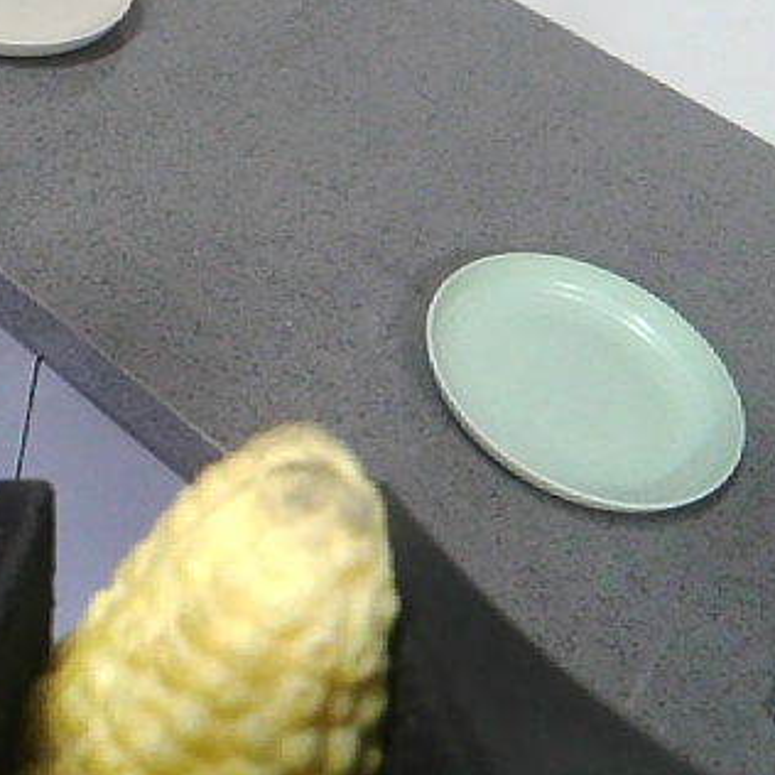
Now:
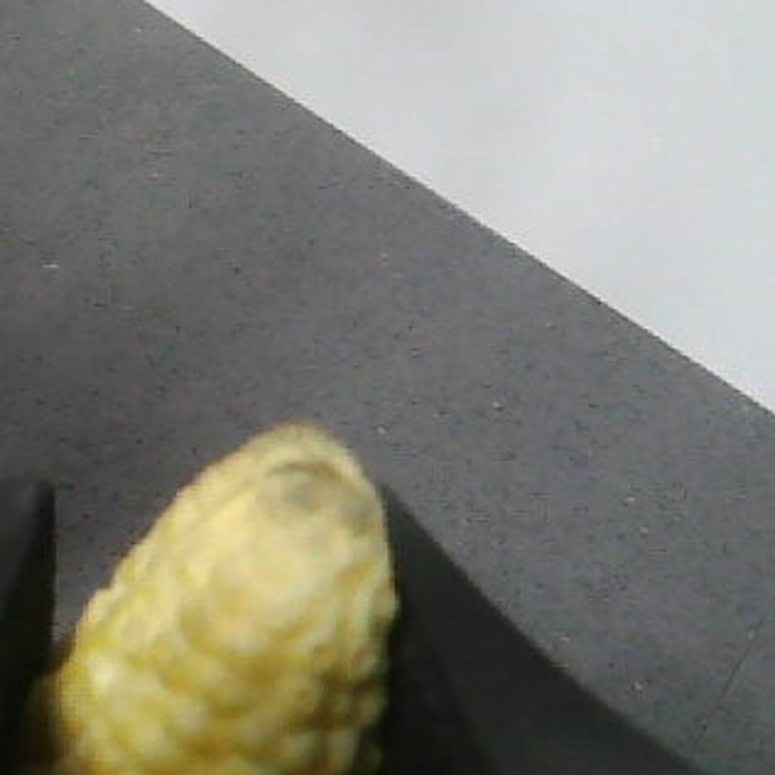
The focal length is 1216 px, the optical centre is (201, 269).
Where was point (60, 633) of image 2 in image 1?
on the gripper
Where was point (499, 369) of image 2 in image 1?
[633, 154]
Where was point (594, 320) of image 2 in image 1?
[703, 125]
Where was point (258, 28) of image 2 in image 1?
out of view
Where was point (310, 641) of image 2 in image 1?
moved
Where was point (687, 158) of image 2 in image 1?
out of view
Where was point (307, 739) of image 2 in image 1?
on the gripper
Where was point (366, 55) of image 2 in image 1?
out of view
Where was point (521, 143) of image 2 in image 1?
out of view
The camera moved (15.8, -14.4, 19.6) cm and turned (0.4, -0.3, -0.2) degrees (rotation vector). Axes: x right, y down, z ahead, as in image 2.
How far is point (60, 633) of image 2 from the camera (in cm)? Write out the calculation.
In image 1: it moves with the camera, so can't triangulate
Estimated depth: about 8.7 cm
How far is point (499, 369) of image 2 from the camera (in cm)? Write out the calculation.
In image 1: (633, 154)
Lens distortion: small
Corrected for the turn = (633, 154) rotated by (-0.4, 0.3, 0.2) degrees = (640, 164)
Disparity in y = 164 - 369 = -205 px
Pixels from centre = 164 - 269 = -105 px
Depth = (focal length * move down - pixels from centre * move ahead) / disparity = (1216 * (-14.4) - (-105) * 19.6) / (-205) = (-17510.4 - (-2058)) / (-205) = -15452.4 / (-205) = 75.4 cm
